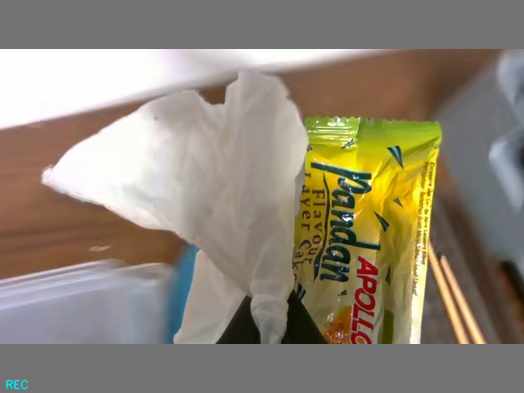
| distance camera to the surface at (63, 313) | 28 centimeters |
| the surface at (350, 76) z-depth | 36 centimeters |
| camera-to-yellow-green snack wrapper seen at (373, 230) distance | 11 centimeters |
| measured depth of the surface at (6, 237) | 32 centimeters |
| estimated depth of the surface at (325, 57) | 36 centimeters |
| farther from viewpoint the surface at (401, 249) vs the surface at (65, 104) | The surface at (65, 104) |
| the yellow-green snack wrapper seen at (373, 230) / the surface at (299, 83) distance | 30 centimeters |
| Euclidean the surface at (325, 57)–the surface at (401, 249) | 32 centimeters |
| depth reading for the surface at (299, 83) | 36 centimeters |
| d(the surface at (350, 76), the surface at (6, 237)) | 44 centimeters |
